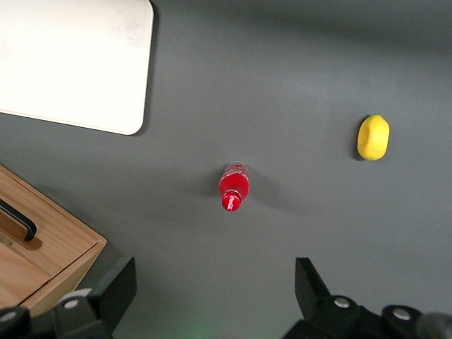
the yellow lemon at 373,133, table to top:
53 millimeters
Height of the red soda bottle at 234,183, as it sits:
191 millimeters
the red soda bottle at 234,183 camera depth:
434 millimeters
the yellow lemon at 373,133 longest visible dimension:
85 millimeters
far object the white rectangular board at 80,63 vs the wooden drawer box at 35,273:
The white rectangular board
